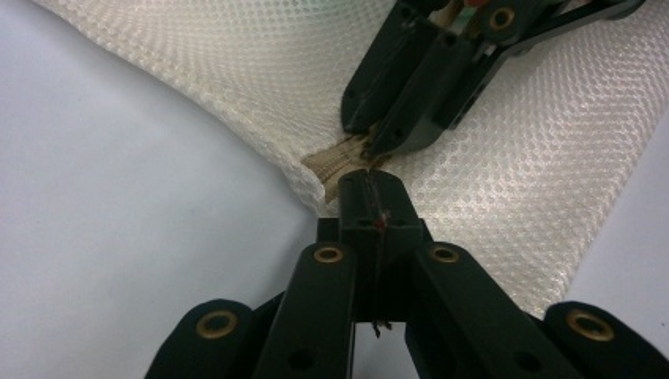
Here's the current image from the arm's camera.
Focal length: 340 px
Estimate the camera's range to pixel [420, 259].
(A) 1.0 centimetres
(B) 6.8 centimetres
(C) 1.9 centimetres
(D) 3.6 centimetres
(B) 6.8 centimetres
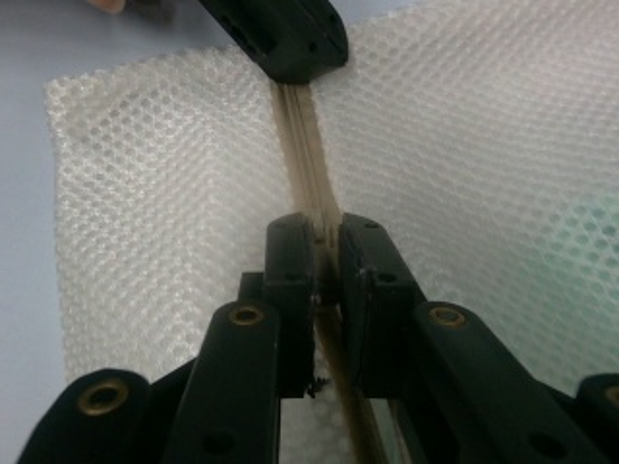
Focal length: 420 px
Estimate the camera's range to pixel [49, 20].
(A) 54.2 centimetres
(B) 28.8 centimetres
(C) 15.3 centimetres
(C) 15.3 centimetres
